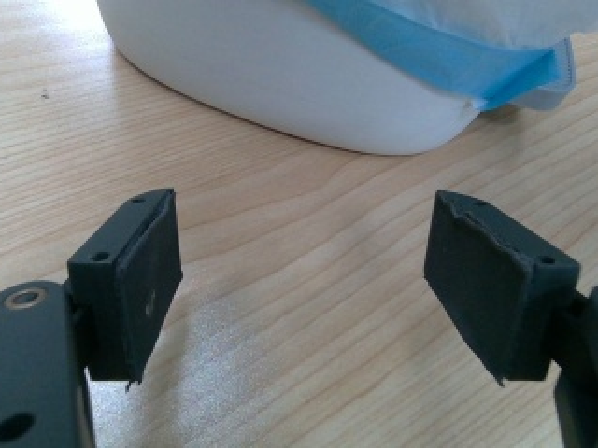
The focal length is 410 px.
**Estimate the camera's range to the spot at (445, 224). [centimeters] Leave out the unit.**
9.9

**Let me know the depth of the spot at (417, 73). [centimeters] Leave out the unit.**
13.1

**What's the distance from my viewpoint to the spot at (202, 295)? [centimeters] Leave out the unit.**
12.4

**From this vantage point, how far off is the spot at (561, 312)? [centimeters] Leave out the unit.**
7.4

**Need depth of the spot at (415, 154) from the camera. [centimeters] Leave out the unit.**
17.5

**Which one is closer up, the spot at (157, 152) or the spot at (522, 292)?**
spot at (522, 292)

